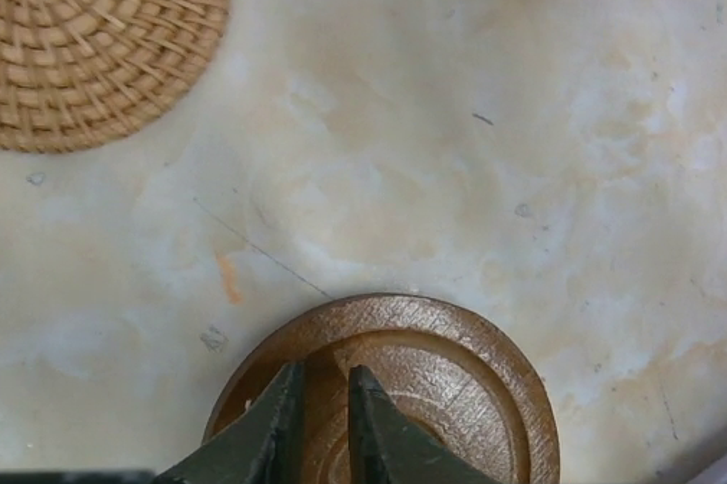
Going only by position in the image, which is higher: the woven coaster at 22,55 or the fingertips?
The woven coaster at 22,55
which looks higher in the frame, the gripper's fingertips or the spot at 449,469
The gripper's fingertips
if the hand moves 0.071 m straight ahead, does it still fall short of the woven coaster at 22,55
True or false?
False
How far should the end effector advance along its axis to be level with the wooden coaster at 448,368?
1.0 cm
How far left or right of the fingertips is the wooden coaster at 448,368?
3.5 cm to the right
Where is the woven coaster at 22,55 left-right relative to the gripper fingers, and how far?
7.5 cm to the left
